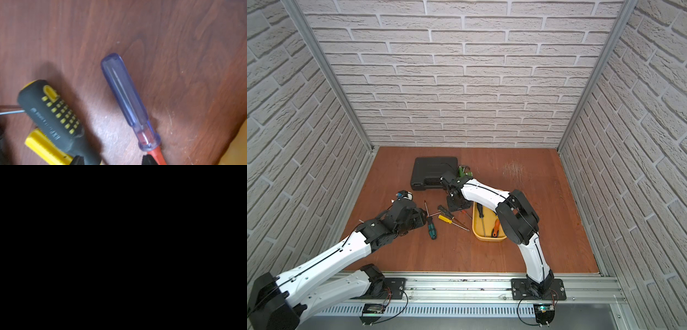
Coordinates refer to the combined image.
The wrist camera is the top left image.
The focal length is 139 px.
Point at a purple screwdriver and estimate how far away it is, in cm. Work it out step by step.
Pixel: (126, 93)
Opposite edges: (125, 118), (145, 108)
Size in pixels = √((145 - 125)² + (118 - 108)²) = 22 px
Actual size ≈ 1.9 cm
Distance = focal length × actual size / size in pixels = 139 × 1.9 / 22 = 12.0 cm
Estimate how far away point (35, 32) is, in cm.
12.4
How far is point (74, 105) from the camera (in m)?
0.14
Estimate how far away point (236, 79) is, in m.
0.12
